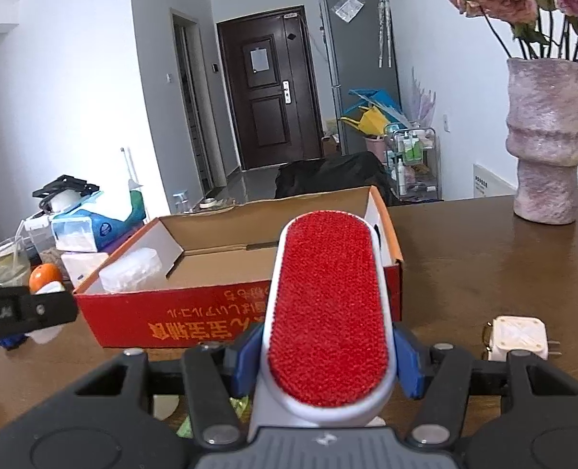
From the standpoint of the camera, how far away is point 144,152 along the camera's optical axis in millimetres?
2667

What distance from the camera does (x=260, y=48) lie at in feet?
13.998

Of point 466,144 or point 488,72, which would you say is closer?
point 488,72

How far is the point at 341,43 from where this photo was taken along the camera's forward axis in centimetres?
263.9

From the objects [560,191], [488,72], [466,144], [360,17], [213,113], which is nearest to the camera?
[560,191]

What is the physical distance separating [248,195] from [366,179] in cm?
227.2

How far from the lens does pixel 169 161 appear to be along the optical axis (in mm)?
2941

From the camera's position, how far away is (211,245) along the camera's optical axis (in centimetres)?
53.8

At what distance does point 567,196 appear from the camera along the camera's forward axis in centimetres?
39.6

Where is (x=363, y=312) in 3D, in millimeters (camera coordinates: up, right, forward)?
(-30, 28, 132)

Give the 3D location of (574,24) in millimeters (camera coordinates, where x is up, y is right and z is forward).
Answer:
(271, 342, 276)

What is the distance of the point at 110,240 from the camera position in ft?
1.595

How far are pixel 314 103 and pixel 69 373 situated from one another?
462.3 centimetres

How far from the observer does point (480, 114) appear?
122.0cm

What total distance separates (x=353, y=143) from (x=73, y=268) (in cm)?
274.0

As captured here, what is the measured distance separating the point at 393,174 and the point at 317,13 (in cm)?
321.3

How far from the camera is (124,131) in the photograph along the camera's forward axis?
2.599m

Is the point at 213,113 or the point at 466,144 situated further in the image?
the point at 213,113

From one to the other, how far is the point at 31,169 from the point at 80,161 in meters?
0.685

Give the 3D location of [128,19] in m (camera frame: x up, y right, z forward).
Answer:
(1.692, -1.313, 2.243)

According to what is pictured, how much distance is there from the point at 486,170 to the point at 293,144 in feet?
12.143

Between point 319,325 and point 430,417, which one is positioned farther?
point 319,325

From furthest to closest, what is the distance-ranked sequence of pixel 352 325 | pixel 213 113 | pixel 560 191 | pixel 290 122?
1. pixel 290 122
2. pixel 213 113
3. pixel 560 191
4. pixel 352 325
